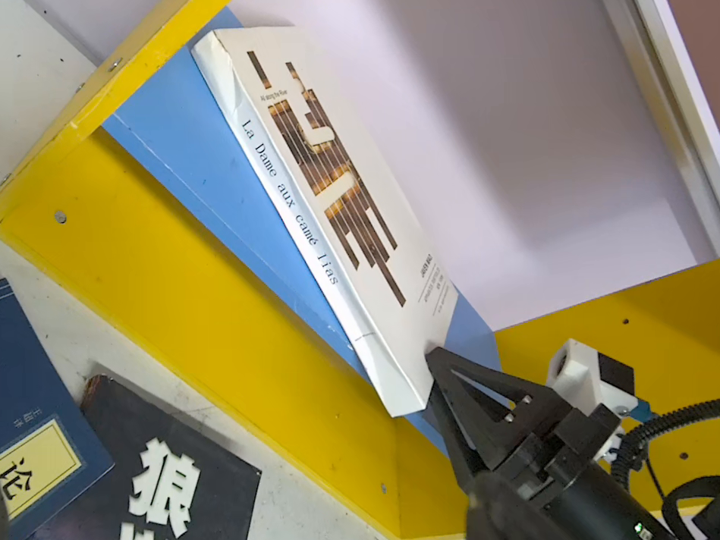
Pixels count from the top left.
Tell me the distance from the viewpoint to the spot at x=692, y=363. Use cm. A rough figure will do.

54 centimetres.

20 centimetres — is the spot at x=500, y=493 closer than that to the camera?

Yep.

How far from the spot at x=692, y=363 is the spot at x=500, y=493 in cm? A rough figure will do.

51 centimetres.

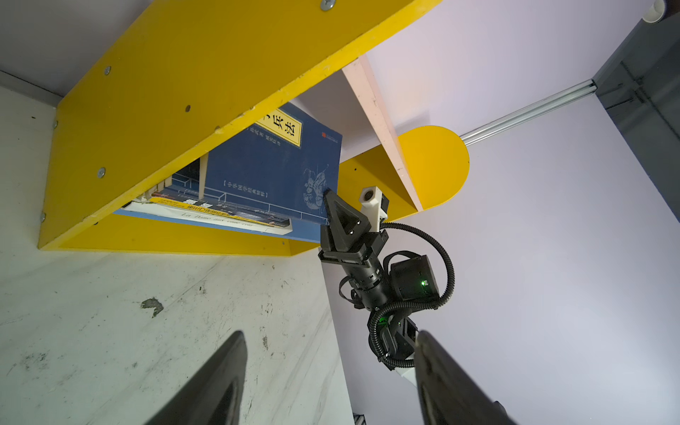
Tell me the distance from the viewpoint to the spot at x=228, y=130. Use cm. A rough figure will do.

18 centimetres.

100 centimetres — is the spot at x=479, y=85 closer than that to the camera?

Yep.

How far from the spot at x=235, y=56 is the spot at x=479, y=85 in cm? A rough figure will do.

62 centimetres.

